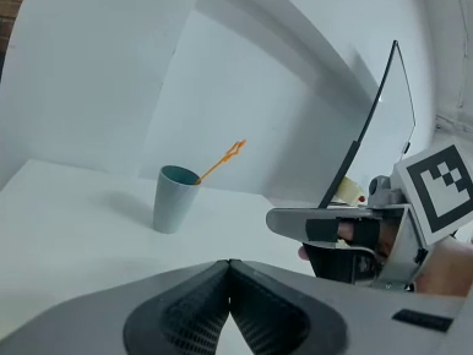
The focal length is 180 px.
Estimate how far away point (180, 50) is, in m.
0.55
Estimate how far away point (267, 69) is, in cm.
71.0
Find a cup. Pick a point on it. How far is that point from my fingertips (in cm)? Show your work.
Where the fingertips would meet: at (236, 257), depth: about 11.0 cm
Cup: at (177, 189), depth: about 29.9 cm
Ahead = object depth - fingertip depth = 29.9 - 11.0 = 18.9 cm
Right of the fingertips: about -8.5 cm
Down from the fingertips: about -2.7 cm
Total distance = sqrt(ahead^2 + right^2 + down^2) = sqrt(18.9^2 + (-8.5)^2 + (-2.7)^2) = 20.9 cm
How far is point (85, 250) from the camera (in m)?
0.23
